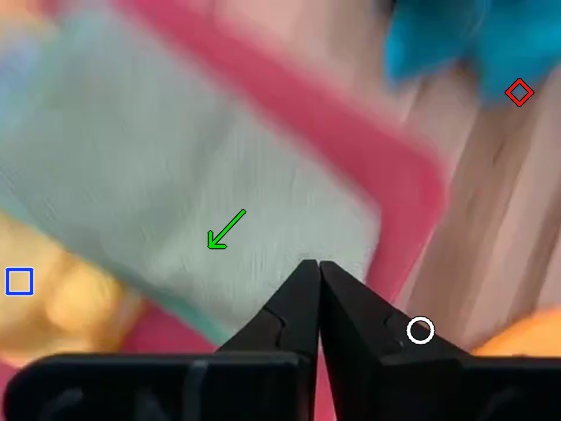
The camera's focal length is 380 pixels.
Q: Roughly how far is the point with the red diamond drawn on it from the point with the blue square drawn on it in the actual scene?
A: Around 31.9cm.
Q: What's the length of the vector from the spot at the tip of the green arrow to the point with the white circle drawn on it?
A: 12.9cm
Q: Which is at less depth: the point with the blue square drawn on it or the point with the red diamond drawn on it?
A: The point with the blue square drawn on it, it seems.
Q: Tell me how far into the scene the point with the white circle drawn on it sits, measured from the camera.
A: Its depth is about 6.5cm.
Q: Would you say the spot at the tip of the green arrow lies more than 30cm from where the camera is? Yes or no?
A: No
